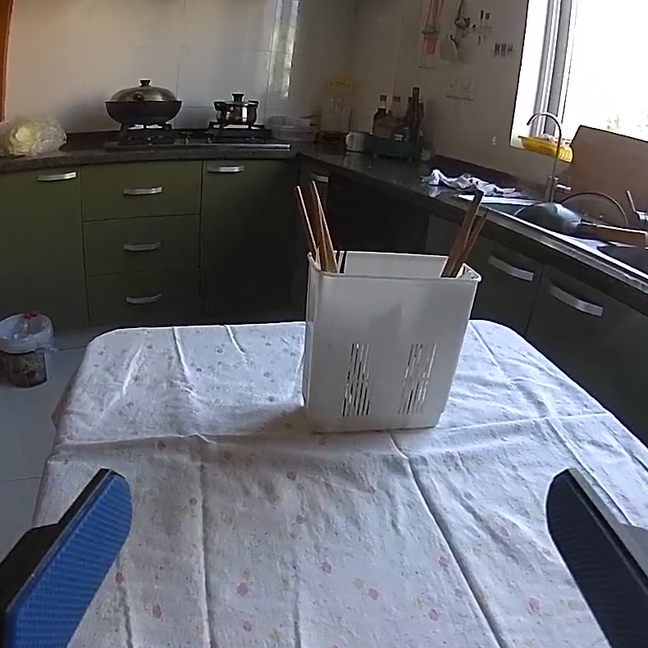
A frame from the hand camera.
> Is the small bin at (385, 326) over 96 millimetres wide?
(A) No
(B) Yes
(B) Yes
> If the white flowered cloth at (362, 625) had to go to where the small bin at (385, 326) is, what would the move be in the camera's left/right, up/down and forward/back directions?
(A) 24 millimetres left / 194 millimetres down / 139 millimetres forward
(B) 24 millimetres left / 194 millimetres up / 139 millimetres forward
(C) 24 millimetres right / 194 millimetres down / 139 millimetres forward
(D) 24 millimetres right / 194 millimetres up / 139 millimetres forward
(D) 24 millimetres right / 194 millimetres up / 139 millimetres forward
